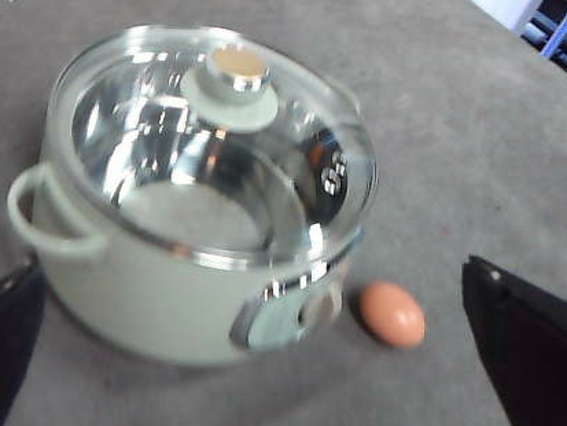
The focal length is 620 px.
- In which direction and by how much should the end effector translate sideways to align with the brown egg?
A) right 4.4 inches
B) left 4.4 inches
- A
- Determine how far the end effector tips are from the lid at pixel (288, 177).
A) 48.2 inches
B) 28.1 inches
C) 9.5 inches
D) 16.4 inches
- D
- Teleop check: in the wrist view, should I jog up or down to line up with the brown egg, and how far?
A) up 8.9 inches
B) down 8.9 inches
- B
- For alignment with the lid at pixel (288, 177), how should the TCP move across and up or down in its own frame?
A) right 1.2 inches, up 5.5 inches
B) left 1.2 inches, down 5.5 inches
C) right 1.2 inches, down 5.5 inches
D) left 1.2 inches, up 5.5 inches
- C
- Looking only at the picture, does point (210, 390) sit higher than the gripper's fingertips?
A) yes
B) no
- B
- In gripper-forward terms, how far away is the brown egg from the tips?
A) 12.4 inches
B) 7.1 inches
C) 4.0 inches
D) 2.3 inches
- A
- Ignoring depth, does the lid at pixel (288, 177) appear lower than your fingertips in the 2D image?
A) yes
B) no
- B
